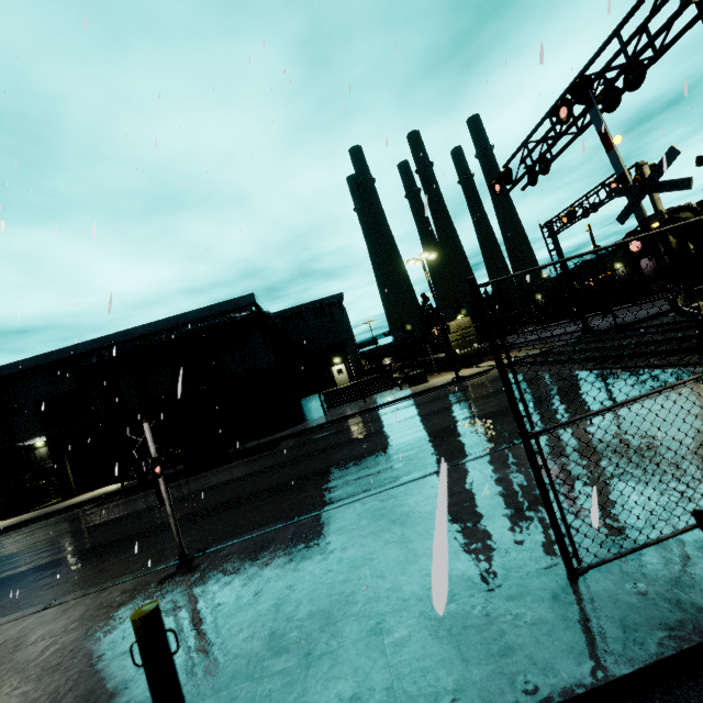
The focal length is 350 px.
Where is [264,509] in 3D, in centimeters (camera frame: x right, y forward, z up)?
(-238, 959, -430)

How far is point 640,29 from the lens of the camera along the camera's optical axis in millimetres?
8945

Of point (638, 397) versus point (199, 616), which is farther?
point (199, 616)

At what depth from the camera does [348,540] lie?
5.64 meters

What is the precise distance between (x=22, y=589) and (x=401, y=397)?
18736 mm

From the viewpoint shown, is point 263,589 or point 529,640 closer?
point 529,640

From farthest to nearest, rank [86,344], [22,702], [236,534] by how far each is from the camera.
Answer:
[86,344] → [236,534] → [22,702]

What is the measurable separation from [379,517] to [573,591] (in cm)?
334

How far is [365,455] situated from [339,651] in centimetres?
861

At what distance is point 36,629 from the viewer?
19.7ft

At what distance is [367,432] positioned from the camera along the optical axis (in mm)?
16156

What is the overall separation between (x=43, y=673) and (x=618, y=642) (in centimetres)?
673

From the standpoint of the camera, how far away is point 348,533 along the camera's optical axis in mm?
5914

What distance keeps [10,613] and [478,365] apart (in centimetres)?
2812

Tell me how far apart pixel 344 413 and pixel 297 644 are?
68.4 ft

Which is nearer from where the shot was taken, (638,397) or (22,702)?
(638,397)

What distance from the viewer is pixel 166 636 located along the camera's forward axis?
116 inches

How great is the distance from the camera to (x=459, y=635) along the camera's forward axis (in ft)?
10.4

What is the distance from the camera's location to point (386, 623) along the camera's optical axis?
361cm

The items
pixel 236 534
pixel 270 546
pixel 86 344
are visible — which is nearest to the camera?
pixel 270 546

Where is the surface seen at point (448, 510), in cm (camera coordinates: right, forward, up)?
(155, 561, -253)

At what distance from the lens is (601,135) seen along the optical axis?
895 centimetres

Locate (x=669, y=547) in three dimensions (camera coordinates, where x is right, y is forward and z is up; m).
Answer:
(3.10, 3.43, -1.91)
